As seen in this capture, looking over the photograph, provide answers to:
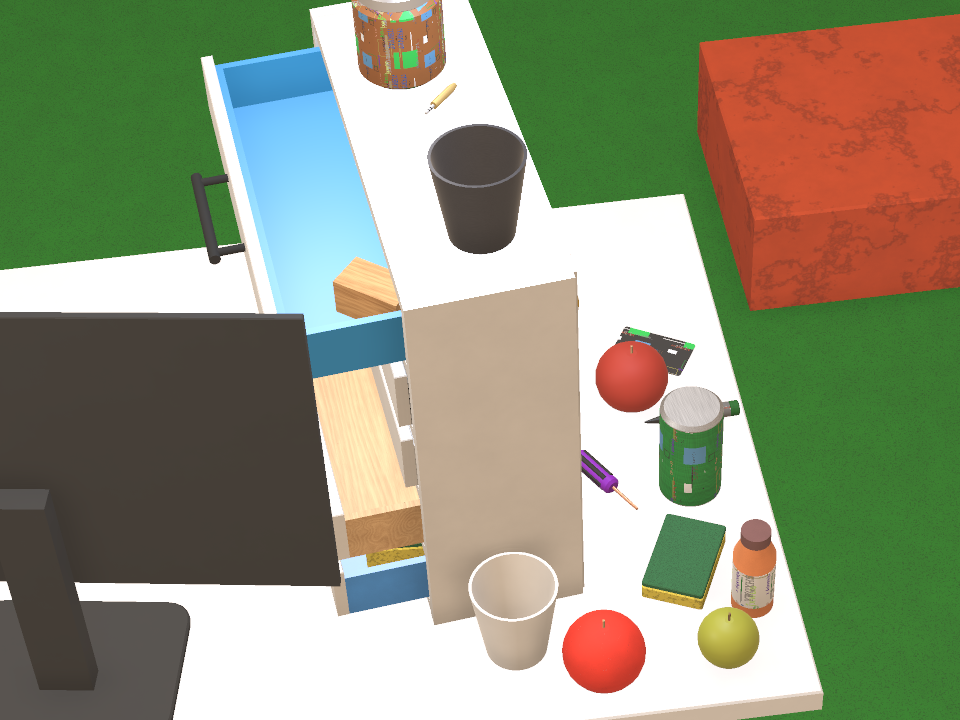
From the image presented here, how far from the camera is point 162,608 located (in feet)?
7.556

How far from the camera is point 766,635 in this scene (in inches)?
88.74

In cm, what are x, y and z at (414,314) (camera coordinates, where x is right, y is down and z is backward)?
(-5.8, -4.0, -198.2)

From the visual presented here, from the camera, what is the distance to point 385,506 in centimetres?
219.3

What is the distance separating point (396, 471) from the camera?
2.297 m

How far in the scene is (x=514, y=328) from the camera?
2.022 m

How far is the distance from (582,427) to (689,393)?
0.590 feet

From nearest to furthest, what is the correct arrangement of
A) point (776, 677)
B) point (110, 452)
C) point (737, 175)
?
point (110, 452)
point (776, 677)
point (737, 175)

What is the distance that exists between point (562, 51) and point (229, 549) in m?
2.345

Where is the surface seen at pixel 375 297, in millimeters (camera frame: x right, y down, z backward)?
(-95, -57, -2055)

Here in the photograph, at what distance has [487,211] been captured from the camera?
1.979 metres

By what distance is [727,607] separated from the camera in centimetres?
222.1

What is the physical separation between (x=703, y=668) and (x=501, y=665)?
20.0cm

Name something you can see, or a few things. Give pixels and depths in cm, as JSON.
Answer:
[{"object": "bottle", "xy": [754, 569], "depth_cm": 221.7}, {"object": "sponge", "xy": [684, 561], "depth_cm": 229.6}]

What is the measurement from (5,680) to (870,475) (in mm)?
1644

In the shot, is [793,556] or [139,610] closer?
[139,610]

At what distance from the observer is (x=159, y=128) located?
164.56 inches

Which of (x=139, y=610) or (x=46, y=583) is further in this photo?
(x=139, y=610)
